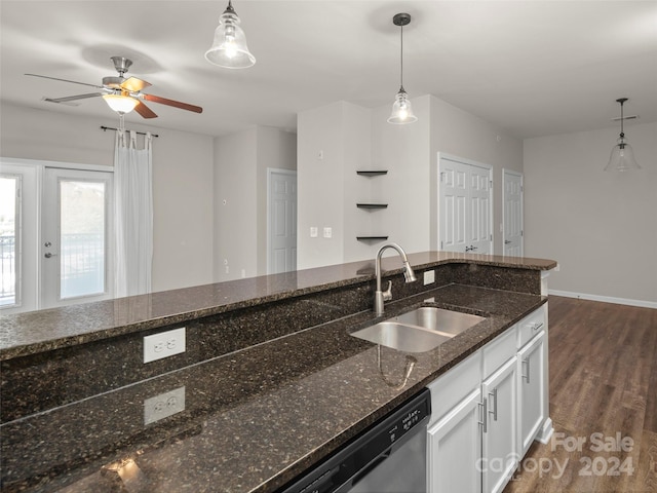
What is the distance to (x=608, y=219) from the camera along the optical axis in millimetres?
5801

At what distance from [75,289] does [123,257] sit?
2.31ft

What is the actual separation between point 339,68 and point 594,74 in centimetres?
242

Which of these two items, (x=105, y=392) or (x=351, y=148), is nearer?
(x=105, y=392)

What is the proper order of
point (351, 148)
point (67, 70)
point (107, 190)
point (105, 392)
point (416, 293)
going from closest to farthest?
point (105, 392) → point (416, 293) → point (67, 70) → point (351, 148) → point (107, 190)

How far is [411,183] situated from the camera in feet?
14.2

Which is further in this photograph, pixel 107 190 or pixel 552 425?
pixel 107 190

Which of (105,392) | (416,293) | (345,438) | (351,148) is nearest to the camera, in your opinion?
(345,438)

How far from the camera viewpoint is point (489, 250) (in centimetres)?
546

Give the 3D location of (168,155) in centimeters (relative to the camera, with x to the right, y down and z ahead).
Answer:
(-240, -137, 580)

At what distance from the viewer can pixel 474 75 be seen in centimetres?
362

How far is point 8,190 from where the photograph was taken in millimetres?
4512

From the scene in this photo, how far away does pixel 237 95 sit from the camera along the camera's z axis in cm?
417

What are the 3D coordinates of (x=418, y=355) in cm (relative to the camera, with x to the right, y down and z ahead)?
(31, 37, 131)

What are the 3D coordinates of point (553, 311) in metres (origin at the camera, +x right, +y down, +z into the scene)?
(3.08, 0.89, 5.27)

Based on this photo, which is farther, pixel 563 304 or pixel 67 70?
pixel 563 304

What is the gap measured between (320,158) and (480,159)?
87.9 inches

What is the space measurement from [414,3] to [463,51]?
34.8 inches

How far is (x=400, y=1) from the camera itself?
239 centimetres

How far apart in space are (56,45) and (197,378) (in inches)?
126

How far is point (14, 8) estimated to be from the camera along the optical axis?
97.5 inches

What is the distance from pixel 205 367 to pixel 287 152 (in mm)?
5075

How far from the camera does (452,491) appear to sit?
1368 millimetres
